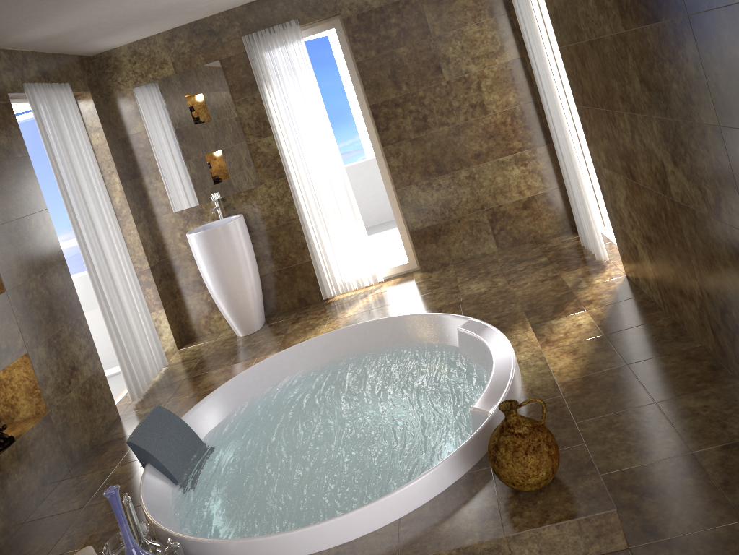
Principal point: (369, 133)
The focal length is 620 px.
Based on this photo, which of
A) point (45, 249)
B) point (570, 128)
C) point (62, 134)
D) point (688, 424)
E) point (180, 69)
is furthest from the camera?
point (180, 69)

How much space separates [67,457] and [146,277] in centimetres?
167

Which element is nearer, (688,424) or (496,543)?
(496,543)

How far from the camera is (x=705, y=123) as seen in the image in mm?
2033

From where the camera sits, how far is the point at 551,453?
196cm

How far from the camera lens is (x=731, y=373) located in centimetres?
249

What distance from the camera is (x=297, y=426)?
301cm

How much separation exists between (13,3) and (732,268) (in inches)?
137

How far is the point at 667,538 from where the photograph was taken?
1.82m

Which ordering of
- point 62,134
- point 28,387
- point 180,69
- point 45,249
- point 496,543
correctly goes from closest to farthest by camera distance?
point 496,543, point 28,387, point 45,249, point 62,134, point 180,69

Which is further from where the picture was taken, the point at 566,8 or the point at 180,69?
the point at 180,69

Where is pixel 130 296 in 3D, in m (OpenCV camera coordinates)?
(-1.74, 1.18, 4.54)

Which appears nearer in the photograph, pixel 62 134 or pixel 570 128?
pixel 62 134

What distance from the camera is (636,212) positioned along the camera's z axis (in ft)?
10.3

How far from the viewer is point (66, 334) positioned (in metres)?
3.81

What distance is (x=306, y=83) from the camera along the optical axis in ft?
16.3

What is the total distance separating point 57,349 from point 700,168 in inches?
140

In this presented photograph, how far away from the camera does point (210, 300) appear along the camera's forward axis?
5.22 m

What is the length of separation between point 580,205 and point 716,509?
244 cm

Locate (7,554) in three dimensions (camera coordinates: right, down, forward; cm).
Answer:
(-165, 191, 284)

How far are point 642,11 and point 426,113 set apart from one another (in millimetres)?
2764

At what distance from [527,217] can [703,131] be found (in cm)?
299

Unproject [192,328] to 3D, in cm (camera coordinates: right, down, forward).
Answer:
(-149, 164, 525)
